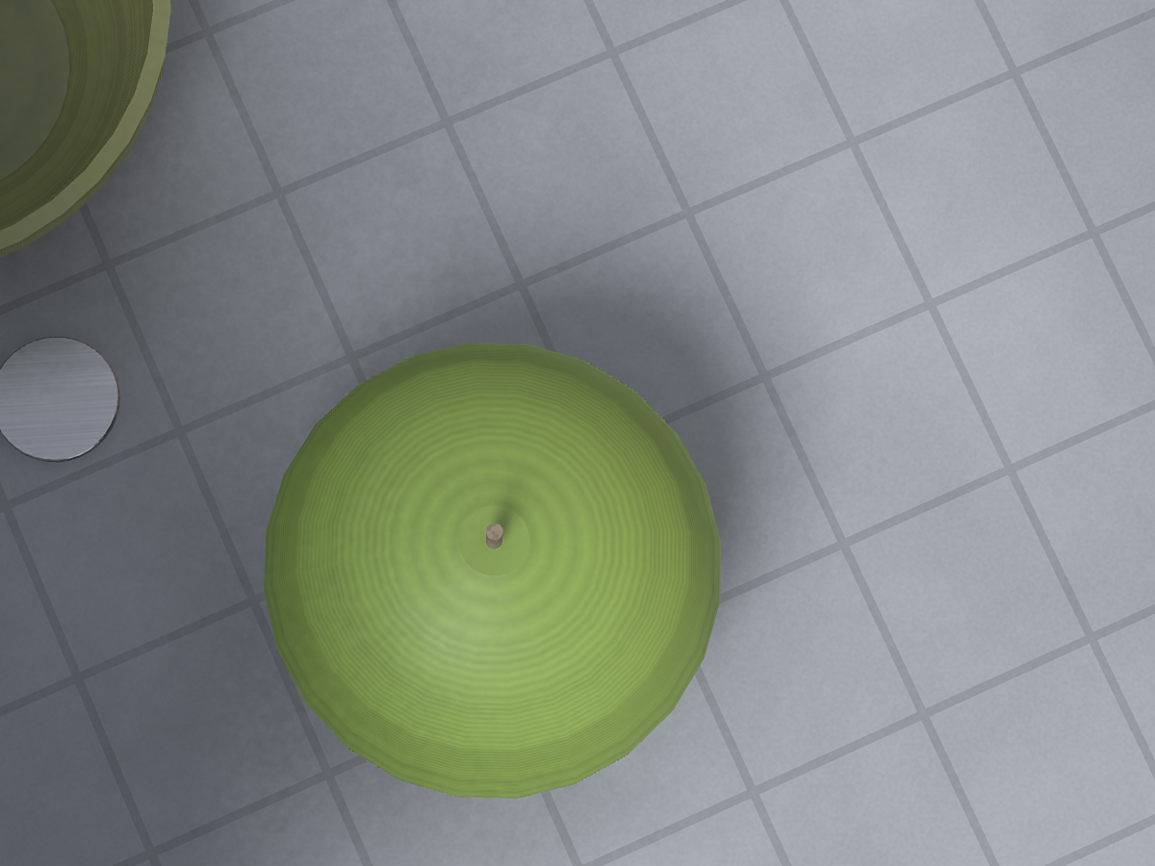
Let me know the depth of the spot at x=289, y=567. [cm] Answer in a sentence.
The z-distance from the camera to the spot at x=289, y=567 is 42.0 cm.
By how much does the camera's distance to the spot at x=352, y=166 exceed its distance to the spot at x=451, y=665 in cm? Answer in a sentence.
In this image, the spot at x=352, y=166 is behind the spot at x=451, y=665 by roughly 8.1 cm.
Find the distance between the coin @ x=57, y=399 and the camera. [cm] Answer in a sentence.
The distance from the camera to the coin @ x=57, y=399 is 47.5 cm.
